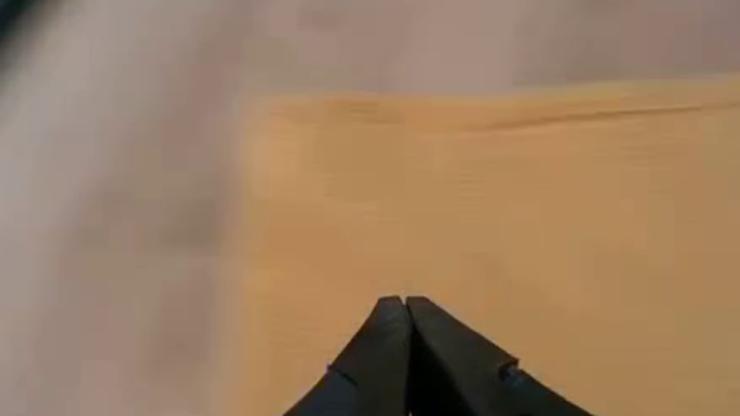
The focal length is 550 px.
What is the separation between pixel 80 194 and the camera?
0.918 feet

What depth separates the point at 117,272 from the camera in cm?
25.0

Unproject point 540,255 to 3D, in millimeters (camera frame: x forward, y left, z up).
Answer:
(221, -68, -19)

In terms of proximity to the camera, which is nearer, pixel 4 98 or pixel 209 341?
pixel 209 341

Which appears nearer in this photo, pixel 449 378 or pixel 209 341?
pixel 449 378

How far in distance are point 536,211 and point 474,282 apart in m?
0.042

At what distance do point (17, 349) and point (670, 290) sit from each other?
0.275 meters

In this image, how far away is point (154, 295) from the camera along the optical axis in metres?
0.240

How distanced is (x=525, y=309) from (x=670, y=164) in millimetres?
91

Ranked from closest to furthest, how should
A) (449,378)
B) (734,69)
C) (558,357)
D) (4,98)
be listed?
(449,378) < (558,357) < (734,69) < (4,98)

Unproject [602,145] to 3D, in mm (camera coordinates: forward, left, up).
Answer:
(243, -102, 27)

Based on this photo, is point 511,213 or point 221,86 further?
point 221,86

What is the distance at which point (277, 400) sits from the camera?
8.10 inches

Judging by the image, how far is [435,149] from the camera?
10.12 inches

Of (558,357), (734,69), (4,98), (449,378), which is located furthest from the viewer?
(4,98)

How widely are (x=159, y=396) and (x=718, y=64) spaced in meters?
0.286

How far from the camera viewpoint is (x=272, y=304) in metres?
0.228

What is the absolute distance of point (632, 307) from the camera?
0.668 feet

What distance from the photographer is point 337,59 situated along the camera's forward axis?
0.300m

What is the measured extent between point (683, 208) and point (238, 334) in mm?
188

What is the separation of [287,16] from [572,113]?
0.173m

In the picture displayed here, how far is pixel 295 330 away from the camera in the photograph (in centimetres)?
22.0

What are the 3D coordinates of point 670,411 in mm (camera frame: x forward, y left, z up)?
(183, -102, -69)
